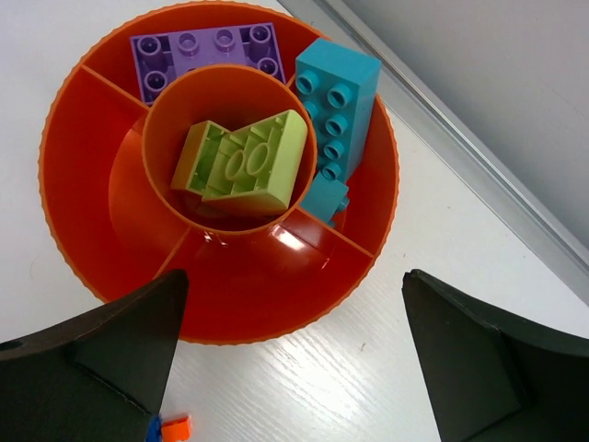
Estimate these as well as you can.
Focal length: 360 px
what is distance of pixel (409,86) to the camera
about 29.6 centimeters
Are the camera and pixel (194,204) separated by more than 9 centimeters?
yes
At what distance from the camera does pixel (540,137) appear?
about 27.4 centimeters
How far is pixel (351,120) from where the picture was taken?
about 15.8 centimeters
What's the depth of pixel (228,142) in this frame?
about 14.9 centimeters
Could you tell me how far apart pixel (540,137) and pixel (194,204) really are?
about 26.4 centimeters
